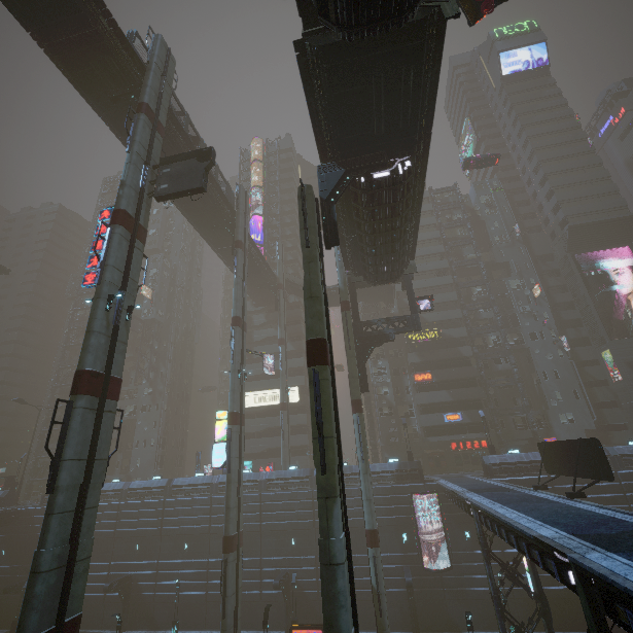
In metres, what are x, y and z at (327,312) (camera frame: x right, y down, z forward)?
(0.49, -0.19, 14.30)

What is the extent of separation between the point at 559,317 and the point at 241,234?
164 ft

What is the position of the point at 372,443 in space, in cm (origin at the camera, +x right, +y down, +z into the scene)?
(818, 1861, 4880)

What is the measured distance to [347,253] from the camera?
26.0 m

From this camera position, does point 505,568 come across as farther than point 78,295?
No

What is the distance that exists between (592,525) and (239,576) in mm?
23855

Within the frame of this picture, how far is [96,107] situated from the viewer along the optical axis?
25539mm

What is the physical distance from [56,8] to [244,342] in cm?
2638

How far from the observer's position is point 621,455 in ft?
110

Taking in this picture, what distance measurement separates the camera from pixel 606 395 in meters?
46.6

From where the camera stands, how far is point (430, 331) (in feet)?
164

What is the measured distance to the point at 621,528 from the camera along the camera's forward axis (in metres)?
11.2

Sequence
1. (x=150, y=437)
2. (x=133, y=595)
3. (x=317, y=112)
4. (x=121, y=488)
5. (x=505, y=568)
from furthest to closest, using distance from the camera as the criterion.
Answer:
(x=150, y=437), (x=121, y=488), (x=133, y=595), (x=505, y=568), (x=317, y=112)

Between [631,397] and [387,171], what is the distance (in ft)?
162

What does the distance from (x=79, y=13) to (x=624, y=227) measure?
6880 cm

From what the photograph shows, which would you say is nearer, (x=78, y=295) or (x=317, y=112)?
(x=317, y=112)

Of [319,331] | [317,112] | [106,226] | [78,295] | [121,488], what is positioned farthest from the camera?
[78,295]

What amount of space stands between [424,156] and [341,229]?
731 centimetres

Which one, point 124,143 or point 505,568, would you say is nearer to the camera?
point 505,568

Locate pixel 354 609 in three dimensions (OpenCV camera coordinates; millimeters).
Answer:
(1174, 9055, 10291)

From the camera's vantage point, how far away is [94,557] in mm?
38572

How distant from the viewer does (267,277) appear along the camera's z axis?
5107 centimetres

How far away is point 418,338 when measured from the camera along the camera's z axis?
5010 centimetres
